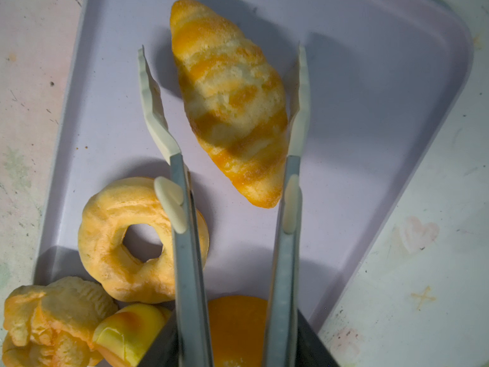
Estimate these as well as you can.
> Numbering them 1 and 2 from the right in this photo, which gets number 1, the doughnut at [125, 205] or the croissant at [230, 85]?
the croissant
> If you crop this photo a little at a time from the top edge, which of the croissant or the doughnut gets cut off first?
the croissant
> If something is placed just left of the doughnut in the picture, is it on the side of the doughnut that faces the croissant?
no
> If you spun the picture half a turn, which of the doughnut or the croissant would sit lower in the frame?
the croissant
